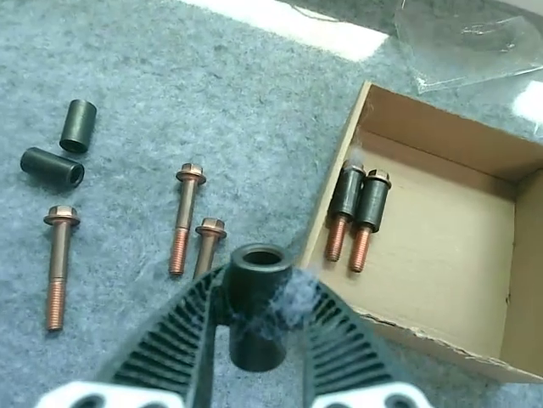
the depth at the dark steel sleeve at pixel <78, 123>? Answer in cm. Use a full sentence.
The camera sees the dark steel sleeve at pixel <78, 123> at a depth of 26.4 cm.
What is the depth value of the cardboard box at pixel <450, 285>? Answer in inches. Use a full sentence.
The cardboard box at pixel <450, 285> appears at a camera distance of 10.4 in.
